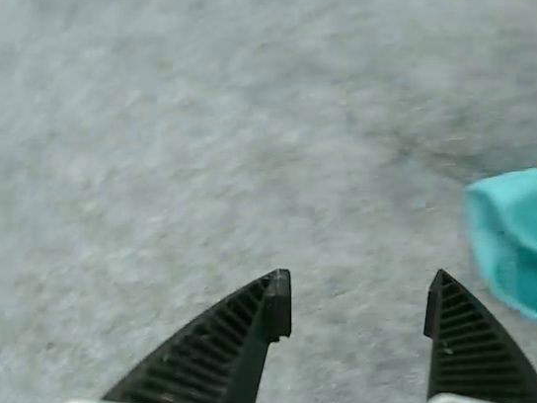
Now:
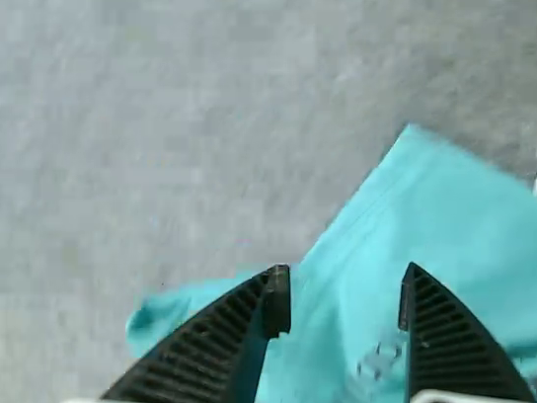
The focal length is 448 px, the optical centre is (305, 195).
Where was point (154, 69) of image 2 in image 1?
[284, 226]
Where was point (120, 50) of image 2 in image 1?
[253, 201]
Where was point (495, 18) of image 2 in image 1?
out of view
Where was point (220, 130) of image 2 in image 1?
[338, 297]
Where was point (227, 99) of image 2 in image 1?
[354, 269]
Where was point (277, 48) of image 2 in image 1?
[423, 232]
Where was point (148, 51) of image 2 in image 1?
[283, 208]
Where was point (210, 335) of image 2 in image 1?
on the gripper
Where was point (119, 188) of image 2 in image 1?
hidden
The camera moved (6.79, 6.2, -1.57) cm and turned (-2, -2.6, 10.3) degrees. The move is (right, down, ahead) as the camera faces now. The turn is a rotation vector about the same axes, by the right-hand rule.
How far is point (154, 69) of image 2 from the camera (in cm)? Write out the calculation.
Same point in image 1: (284, 226)
Lens distortion: small
With the camera's turn undone = (284, 226) rotated by (2, 2.6, -10.3) degrees = (309, 212)
Disparity in x = 309 - 154 = 155 px
Pixels from centre = 309 - 305 = 4 px
Depth = (focal length * move right - pixels from centre * move ahead) / disparity = (448 * 6.79 - 4 * (-1.57)) / 155 = (3041.92 - (-6.28)) / 155 = 3048.2 / 155 = 19.7 cm
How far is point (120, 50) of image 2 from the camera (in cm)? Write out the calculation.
Same point in image 1: (253, 201)
Lens distortion: small
With the camera's turn undone = (253, 201) rotated by (2, 2.6, -10.3) degrees = (274, 193)
Disparity in x = 274 - 120 = 154 px
Pixels from centre = 274 - 305 = -31 px
Depth = (focal length * move right - pixels from centre * move ahead) / disparity = (448 * 6.79 - (-31) * (-1.57)) / 154 = (3041.92 - 48.67) / 154 = 2993.25 / 154 = 19.4 cm
